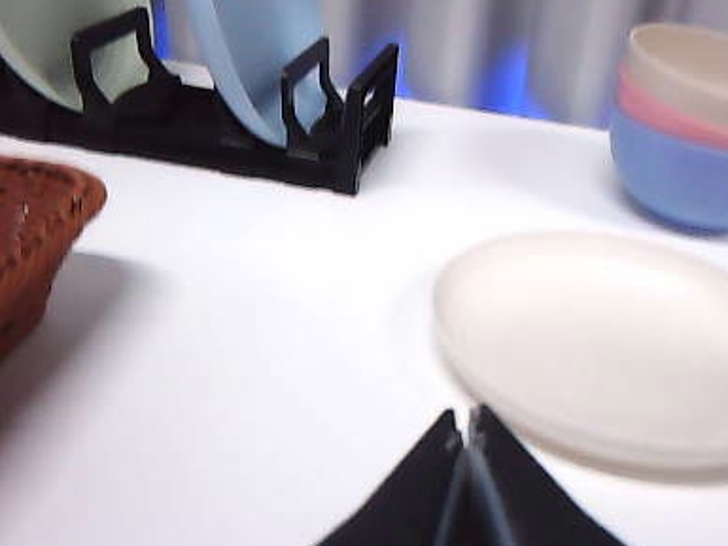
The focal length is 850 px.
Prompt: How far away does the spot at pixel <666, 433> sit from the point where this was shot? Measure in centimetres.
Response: 37.6 cm

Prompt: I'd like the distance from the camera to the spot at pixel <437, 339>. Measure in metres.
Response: 0.439 m

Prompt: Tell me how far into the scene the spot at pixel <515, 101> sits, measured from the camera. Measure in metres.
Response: 0.779 m

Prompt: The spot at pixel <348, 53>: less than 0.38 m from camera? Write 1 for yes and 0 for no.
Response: 0

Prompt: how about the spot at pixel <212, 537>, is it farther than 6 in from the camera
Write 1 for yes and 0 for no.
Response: 1

